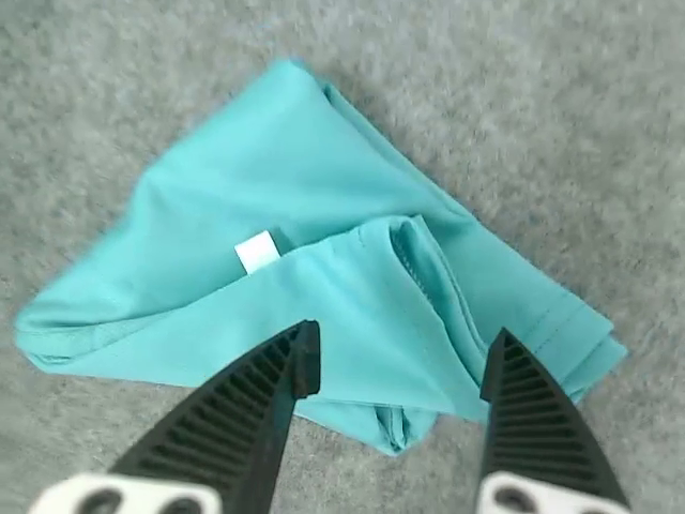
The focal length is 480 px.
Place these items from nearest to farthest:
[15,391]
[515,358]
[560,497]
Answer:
[560,497] < [515,358] < [15,391]

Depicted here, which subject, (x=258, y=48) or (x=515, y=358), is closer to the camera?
(x=515, y=358)

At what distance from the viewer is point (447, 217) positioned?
19.3cm

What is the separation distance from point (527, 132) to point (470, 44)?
0.045 meters

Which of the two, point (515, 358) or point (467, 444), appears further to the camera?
point (467, 444)

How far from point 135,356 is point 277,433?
9.3 cm

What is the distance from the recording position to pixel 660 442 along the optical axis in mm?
238

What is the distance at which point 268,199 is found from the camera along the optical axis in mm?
182

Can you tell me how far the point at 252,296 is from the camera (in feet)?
0.546

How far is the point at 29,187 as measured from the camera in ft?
0.637

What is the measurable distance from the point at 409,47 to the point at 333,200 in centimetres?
7.7

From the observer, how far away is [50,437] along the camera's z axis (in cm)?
20.6

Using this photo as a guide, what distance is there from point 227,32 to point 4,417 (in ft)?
0.608

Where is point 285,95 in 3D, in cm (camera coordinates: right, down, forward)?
(-2.4, -5.7, 17.1)

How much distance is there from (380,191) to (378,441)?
10.2cm

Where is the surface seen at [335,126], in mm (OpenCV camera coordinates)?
(-6, -47, 175)

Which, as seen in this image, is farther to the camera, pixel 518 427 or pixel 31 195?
pixel 31 195

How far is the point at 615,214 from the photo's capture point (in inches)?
8.77

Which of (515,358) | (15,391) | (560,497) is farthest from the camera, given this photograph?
(15,391)

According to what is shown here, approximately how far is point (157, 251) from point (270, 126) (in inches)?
2.45

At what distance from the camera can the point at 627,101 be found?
217mm

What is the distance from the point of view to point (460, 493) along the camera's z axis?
230mm

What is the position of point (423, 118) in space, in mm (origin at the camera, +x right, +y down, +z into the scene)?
(30, -60, 208)
